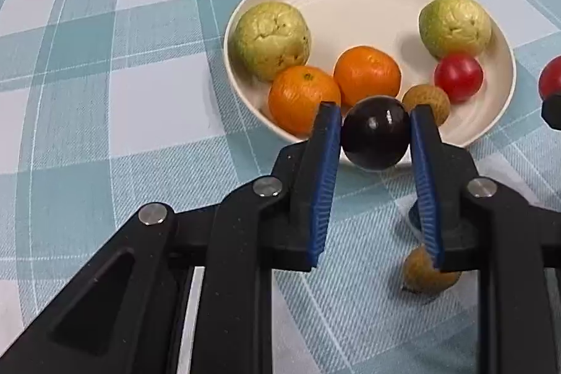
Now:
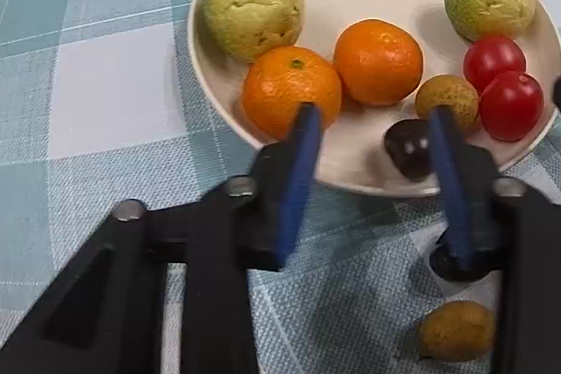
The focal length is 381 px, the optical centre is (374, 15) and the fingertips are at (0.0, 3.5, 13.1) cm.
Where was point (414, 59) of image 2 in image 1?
[392, 73]
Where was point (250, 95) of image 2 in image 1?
[275, 100]
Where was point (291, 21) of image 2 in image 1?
[302, 48]
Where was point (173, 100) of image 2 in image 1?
[212, 109]
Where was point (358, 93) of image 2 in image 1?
[351, 98]
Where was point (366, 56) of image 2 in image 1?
[356, 72]
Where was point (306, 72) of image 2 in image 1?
[315, 82]
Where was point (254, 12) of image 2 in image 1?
[275, 41]
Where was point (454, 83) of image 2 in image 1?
[429, 89]
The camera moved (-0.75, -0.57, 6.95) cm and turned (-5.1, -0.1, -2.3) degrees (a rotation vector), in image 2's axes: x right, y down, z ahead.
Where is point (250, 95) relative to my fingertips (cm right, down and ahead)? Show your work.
Same point in image 1: (275, 100)
Lens distortion: small
Without the rotation = (275, 100) rotated by (5.1, 0.1, 2.3) degrees = (275, 61)
Shift in y = 61 - 95 = -34 px
Pixels from centre = 61 - 15 = 46 px
Depth = (focal length · move down - pixels from centre · move ahead) / shift = (381 · (-0.57) - 46 · 6.95) / (-34) = (-217.17 - 319.7) / (-34) = -536.87 / (-34) = 15.8 cm
Right of the camera ≈ -5.4 cm
Down from the camera ≈ 3.5 cm
From the fingertips = (right, down, depth) - fingertips = (-5.4, 3.5, 15.8) - (0.0, 3.5, 13.1) = (-5.4, 0.0, 2.7) cm
Between the fingers? no
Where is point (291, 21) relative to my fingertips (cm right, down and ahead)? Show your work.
Same point in image 1: (302, 48)
Lens distortion: small
Without the rotation = (302, 48) rotated by (5.1, 0.1, 2.3) degrees = (302, 11)
Shift in x = 302 - 291 = 11 px
Pixels from centre = 302 - 374 = -72 px
Depth = (focal length · move right - pixels from centre · move ahead) / shift = (381 · (-0.75) - (-72) · 6.95) / 11 = (-285.75 - (-500.4)) / 11 = 214.65 / 11 = 19.5 cm
Right of the camera ≈ -4.4 cm
Down from the camera ≈ 0.3 cm
From the fingertips = (right, down, depth) - fingertips = (-4.4, 0.3, 19.5) - (0.0, 3.5, 13.1) = (-4.4, -3.2, 6.4) cm
Between the fingers? no
